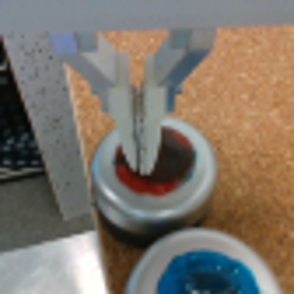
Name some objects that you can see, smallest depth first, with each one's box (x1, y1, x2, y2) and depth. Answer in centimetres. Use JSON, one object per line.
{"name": "silver metal container", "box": [126, 228, 284, 294], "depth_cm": 15.7}
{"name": "silver metal container", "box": [91, 119, 217, 242], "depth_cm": 17.8}

